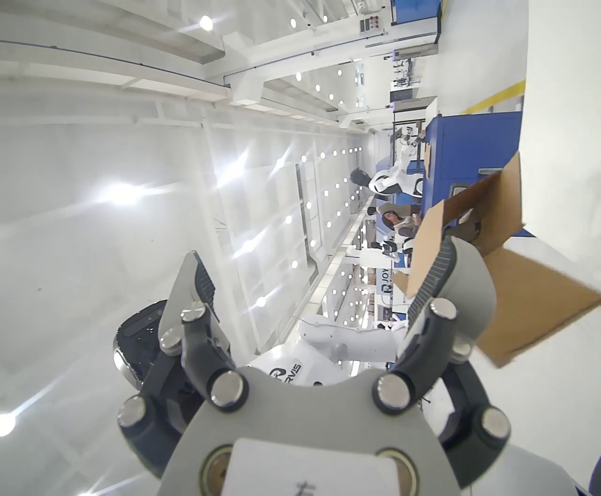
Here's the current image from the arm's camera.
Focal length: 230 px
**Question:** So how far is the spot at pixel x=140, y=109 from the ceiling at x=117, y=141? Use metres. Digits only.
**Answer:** 0.72

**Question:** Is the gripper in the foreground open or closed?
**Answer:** It is open.

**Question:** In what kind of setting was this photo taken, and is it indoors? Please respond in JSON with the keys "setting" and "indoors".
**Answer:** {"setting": "large industrial or laboratory hall", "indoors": true}

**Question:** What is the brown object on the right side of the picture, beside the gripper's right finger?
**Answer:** An open cardboard box.

